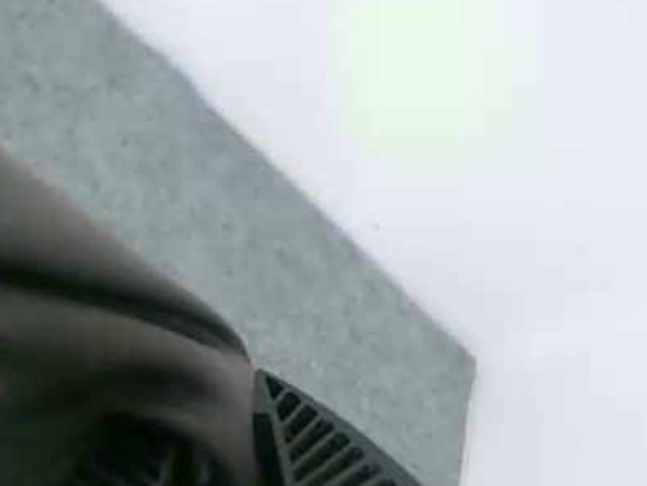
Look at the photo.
Query: how much further back is point (485, 275) compared to point (639, 123)
Result: 13.5 cm
Query: Please report the distance between the lens and point (493, 51).
Result: 48.5 cm
Query: I want to know how far point (207, 33) is from the camera.
Result: 52.5 cm
